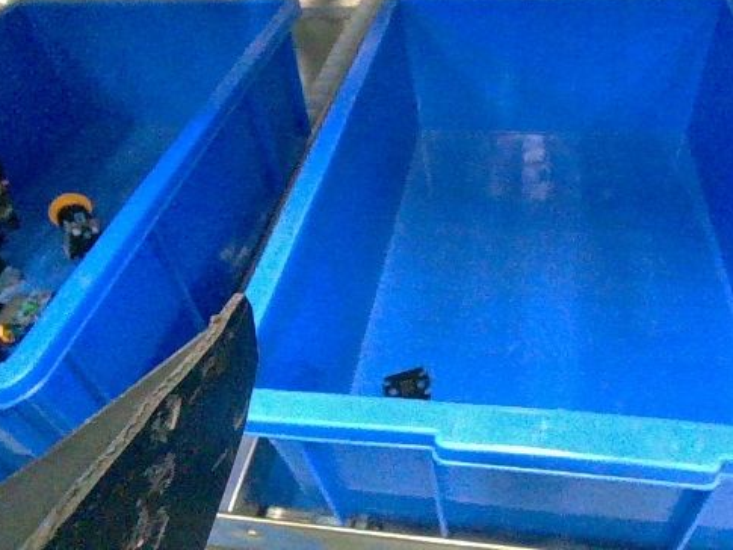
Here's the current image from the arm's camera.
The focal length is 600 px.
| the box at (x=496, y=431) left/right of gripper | right |
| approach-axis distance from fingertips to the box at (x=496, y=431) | 10.0 cm |
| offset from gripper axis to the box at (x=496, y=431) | 1.2 cm to the right / 15.2 cm down |
